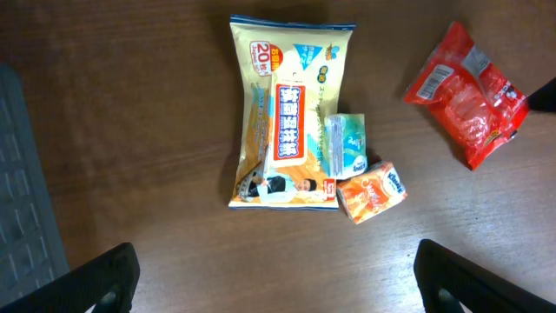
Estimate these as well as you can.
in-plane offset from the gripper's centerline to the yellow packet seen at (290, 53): right by 1.3cm, then up by 4.0cm
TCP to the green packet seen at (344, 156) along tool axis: 21.4cm
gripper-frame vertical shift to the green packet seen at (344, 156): down by 6.7cm
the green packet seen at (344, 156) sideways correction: right by 7.4cm
